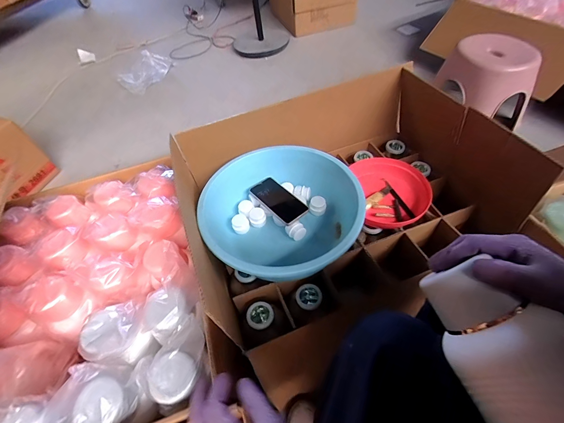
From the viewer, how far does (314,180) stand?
767mm

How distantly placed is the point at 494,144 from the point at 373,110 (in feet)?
1.23

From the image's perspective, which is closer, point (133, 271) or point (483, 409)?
point (483, 409)

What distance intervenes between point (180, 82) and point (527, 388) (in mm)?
1710

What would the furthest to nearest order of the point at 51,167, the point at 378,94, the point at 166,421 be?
the point at 51,167
the point at 378,94
the point at 166,421

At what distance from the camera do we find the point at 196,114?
5.017ft

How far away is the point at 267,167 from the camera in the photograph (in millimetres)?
770

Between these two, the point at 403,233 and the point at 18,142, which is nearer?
the point at 403,233

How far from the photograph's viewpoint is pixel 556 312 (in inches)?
11.34

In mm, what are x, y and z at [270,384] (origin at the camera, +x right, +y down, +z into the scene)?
(-25, 365, 611)

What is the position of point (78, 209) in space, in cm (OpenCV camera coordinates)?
(-54.3, -0.5, 77.4)

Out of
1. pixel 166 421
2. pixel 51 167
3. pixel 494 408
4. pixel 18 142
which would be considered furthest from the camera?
pixel 51 167

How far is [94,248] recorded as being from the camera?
2.314ft

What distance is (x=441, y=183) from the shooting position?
82.0 cm

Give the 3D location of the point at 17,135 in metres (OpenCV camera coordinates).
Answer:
(-0.956, -0.274, 1.047)

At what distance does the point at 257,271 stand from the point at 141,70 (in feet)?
5.69

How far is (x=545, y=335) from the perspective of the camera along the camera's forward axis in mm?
274

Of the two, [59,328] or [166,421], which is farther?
[59,328]

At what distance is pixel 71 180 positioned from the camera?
1.25 m

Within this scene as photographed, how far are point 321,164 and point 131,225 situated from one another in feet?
1.62

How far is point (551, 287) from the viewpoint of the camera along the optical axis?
0.936 ft

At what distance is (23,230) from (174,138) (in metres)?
0.47

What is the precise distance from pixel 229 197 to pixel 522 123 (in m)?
1.40
